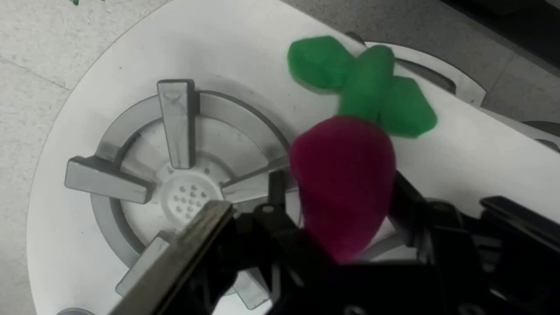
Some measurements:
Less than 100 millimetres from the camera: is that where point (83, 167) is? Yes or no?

No

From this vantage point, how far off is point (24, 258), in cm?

Roughly 74.6 centimetres

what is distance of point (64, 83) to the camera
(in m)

Roughly 0.660 metres

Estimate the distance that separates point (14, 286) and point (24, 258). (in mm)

Roughly 84 millimetres

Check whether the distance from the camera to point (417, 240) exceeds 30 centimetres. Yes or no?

No

